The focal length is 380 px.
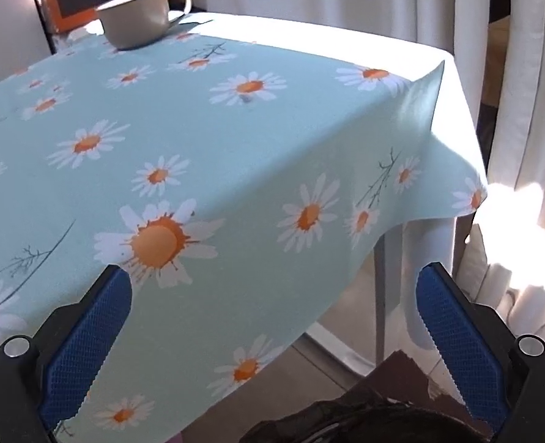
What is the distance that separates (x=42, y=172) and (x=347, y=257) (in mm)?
246

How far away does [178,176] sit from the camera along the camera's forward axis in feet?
0.667

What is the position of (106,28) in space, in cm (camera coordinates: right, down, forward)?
(-22.6, -25.2, 42.2)

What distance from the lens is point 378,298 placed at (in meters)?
0.547

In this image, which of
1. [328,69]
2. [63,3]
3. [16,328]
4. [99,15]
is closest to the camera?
[16,328]

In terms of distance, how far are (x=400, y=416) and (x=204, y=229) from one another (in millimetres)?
281

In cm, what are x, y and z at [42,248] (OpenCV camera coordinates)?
(-12.2, 1.9, 17.5)

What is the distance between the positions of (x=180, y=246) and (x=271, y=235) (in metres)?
0.062

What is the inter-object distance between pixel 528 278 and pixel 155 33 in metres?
0.875

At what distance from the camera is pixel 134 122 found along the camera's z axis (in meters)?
0.264

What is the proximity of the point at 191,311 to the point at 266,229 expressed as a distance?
0.064 m

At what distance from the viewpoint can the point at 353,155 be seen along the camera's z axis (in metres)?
0.245

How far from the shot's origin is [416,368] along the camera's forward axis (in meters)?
0.515

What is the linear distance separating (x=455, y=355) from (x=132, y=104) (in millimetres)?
295

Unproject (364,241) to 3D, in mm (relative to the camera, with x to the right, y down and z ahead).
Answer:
(82, 19, 330)

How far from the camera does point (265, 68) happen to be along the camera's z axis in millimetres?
304

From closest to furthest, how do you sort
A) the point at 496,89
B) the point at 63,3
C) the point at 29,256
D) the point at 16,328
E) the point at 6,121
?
the point at 16,328 → the point at 29,256 → the point at 6,121 → the point at 496,89 → the point at 63,3

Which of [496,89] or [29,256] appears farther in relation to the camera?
[496,89]

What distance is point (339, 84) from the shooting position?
260mm

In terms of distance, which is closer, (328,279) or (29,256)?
(29,256)

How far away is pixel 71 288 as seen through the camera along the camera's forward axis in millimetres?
154

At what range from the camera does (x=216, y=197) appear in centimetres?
18.7

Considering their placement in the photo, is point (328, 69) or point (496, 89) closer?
point (328, 69)
